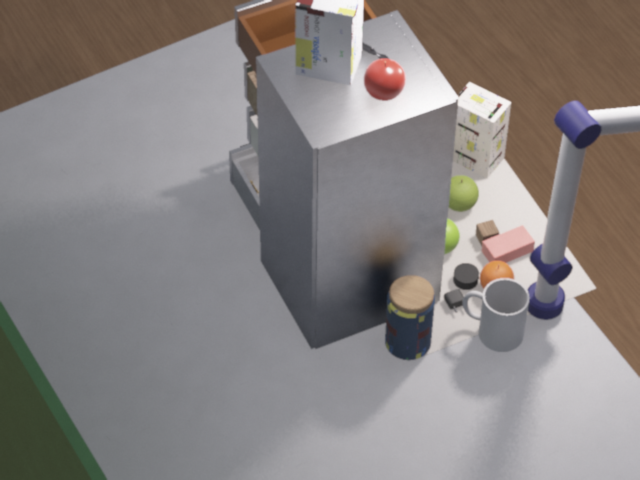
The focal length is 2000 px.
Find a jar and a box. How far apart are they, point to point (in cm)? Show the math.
Jar: pixel (409, 317), depth ≈ 347.7 cm
Box: pixel (328, 39), depth ≈ 318.9 cm
Gap in the image plane ≈ 47.6 cm
Depth gap = 347.7 - 318.9 = 28.8 cm
Straight-line distance = √(gap in the image plane² + depth gap²) = √(47.6² + 28.8²) = 55.6 cm
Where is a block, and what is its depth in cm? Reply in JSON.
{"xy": [486, 231], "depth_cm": 372.8}
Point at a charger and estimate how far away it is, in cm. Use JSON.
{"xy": [454, 299], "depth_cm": 364.5}
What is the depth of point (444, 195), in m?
3.42
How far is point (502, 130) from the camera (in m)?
3.79
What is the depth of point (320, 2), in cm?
315.4
